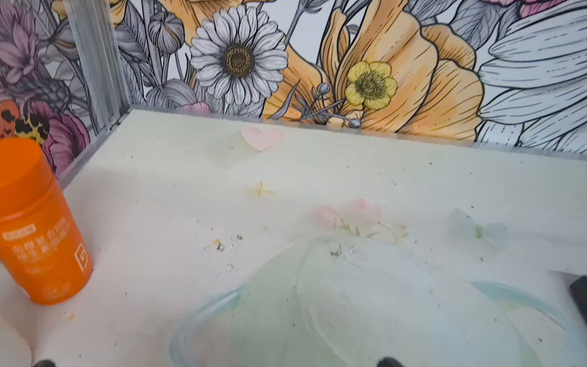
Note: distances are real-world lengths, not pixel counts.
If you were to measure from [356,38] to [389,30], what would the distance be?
0.111 ft

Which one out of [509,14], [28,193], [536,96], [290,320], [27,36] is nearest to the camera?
[28,193]

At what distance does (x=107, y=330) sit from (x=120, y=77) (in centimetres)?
36.3

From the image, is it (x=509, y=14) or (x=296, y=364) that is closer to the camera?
(x=296, y=364)

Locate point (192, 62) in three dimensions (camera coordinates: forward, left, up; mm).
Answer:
(431, 141, 157)

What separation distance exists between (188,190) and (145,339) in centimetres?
14.8

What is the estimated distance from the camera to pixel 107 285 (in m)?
0.23

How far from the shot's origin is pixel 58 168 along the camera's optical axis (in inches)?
14.50

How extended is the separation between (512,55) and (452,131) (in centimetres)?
9.2

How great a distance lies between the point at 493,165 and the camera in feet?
1.34

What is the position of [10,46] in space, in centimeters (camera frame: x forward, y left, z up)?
(27.8, 28.7, 13.2)

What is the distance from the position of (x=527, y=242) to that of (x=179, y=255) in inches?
11.60

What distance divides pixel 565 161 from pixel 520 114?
0.07 metres

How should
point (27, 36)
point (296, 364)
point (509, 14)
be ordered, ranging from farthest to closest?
point (509, 14) → point (27, 36) → point (296, 364)

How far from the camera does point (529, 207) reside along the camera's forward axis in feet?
1.19

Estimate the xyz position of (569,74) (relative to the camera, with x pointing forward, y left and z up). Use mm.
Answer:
(423, -279, 106)

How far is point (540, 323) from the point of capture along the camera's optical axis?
0.876 ft

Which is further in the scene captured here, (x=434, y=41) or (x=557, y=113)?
(x=557, y=113)

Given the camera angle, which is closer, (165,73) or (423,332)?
(423,332)

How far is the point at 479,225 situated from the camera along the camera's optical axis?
1.094 ft

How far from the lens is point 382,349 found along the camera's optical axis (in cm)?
23.1

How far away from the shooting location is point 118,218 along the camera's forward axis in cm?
27.7

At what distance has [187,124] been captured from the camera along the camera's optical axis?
408 millimetres
